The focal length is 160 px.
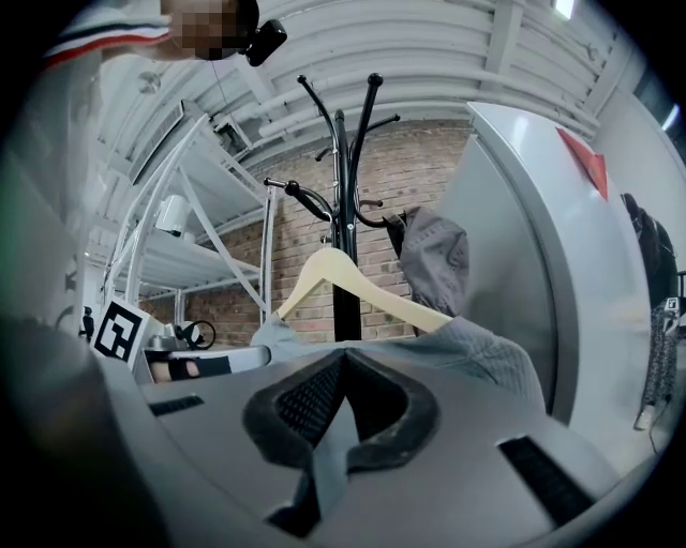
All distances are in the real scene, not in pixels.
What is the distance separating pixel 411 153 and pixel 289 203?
88.3 centimetres

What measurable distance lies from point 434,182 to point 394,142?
44.2cm

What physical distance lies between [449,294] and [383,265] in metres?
0.595

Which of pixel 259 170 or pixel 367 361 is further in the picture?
pixel 259 170

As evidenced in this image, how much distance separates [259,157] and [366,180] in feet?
3.712

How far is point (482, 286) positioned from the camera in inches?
11.62

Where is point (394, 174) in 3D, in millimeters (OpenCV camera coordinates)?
(309, -598, 878)

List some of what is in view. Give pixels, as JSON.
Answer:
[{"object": "hanger", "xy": [355, 284]}]

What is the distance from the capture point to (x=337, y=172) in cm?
31.8

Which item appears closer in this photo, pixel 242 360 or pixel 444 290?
pixel 242 360

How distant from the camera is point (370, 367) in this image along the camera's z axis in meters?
0.078

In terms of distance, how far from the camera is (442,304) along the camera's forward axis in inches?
7.51

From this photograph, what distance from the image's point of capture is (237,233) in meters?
1.099

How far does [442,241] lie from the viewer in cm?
21.0

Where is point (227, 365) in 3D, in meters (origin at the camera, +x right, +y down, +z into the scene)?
(-0.115, 0.092, 0.127)

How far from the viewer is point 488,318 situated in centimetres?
27.3

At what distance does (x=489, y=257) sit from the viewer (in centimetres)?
26.6

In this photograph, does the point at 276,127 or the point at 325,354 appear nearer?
the point at 325,354
